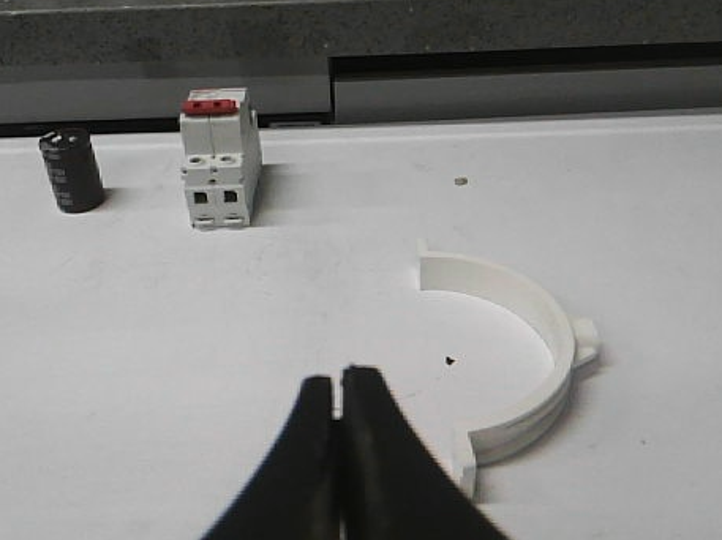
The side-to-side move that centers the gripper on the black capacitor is 17 cm to the left.
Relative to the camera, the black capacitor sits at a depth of 47 cm.
